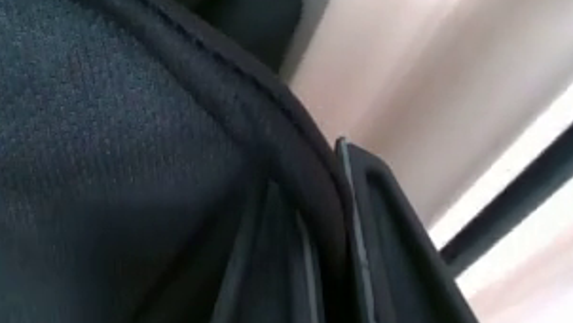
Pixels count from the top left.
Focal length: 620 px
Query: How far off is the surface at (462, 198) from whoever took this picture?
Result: 635 mm
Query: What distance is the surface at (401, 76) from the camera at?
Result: 558 mm
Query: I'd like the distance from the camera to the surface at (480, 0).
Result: 486 mm
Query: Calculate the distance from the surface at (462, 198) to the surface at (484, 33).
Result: 196 mm
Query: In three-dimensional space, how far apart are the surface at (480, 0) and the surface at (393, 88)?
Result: 114 mm
